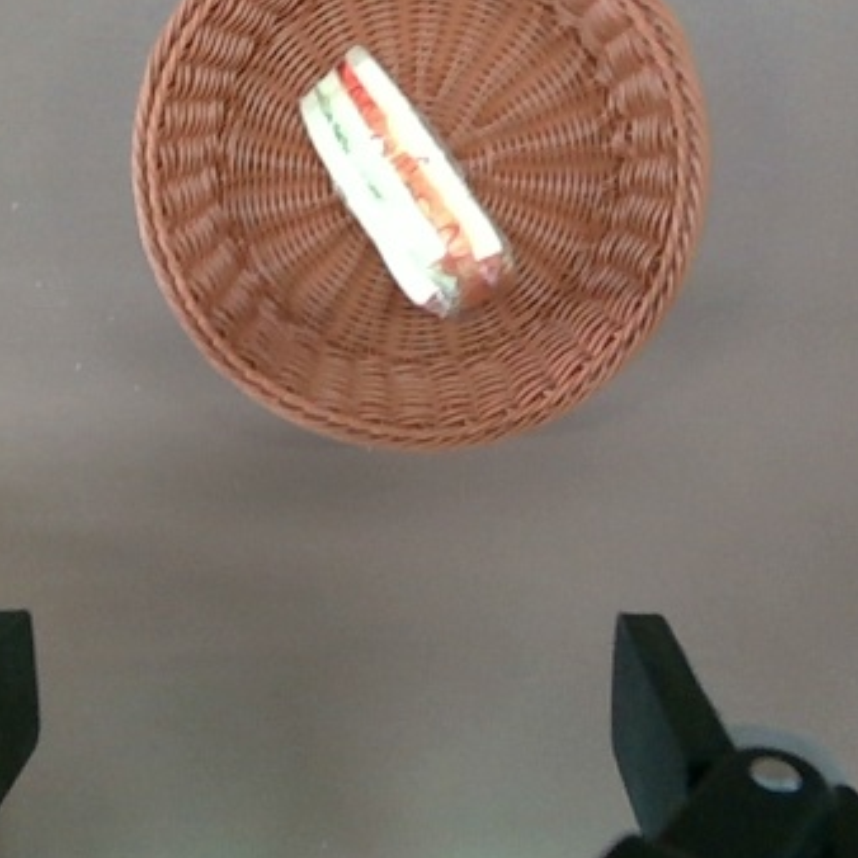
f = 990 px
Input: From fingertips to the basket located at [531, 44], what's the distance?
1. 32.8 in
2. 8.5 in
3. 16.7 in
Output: 3.
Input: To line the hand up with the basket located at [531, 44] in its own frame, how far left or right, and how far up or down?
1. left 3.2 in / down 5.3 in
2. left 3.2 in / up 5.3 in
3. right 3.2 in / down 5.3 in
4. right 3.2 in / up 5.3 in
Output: 4.
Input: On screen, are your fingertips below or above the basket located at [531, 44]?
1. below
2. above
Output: 1.
